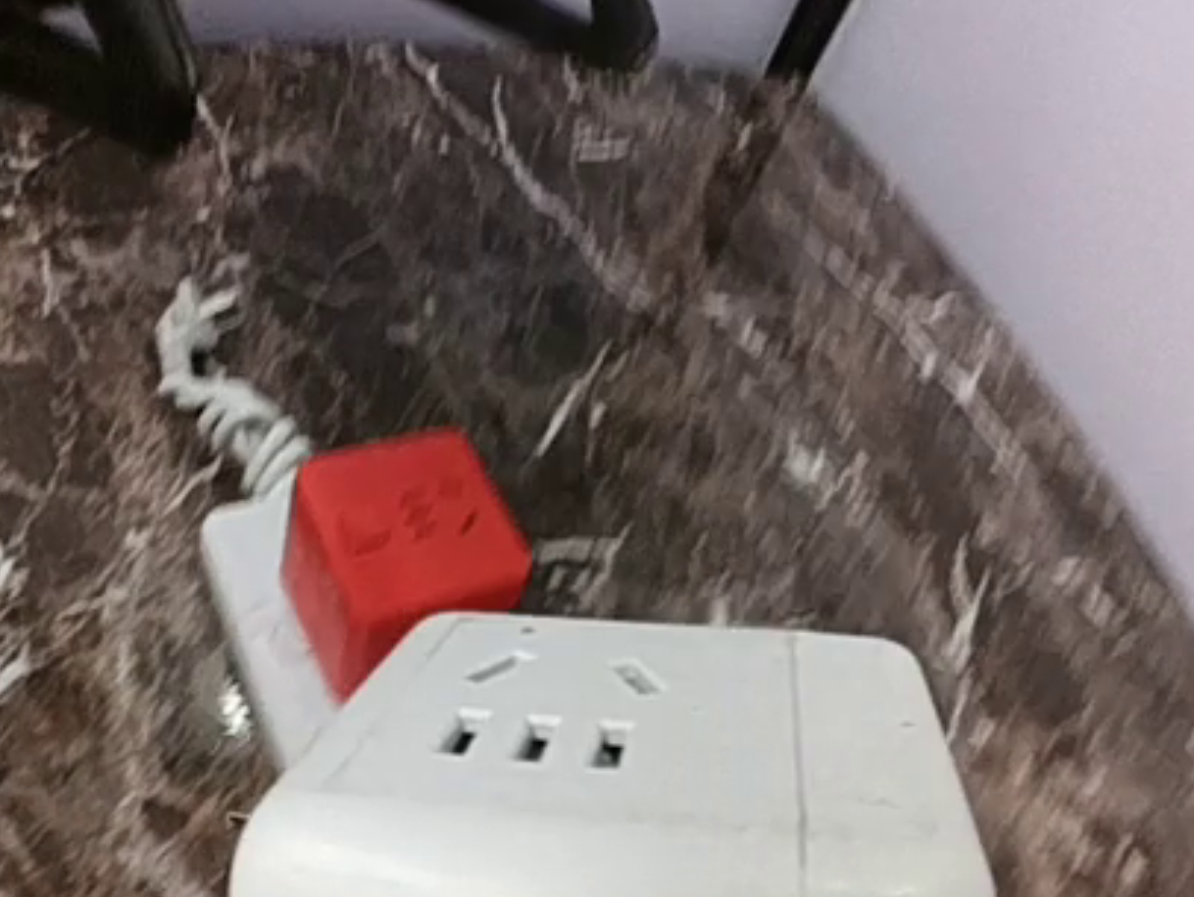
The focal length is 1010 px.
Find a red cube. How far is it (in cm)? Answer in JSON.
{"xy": [401, 533], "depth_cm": 29.9}
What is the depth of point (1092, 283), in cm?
62.0
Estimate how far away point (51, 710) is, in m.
0.318
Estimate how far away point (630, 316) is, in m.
0.526
